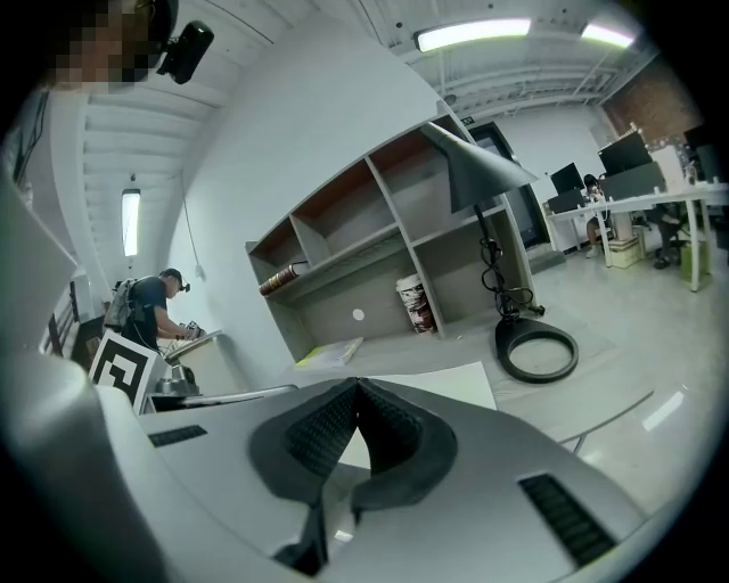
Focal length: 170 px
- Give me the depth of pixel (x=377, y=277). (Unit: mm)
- 609 mm
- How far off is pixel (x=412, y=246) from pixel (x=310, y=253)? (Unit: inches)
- 13.0 in
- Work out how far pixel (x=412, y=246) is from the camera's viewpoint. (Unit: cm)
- 40.7 cm
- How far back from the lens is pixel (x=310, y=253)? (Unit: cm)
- 55.3 cm
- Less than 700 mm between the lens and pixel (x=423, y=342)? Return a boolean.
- true
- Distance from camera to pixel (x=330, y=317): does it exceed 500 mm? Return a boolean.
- true
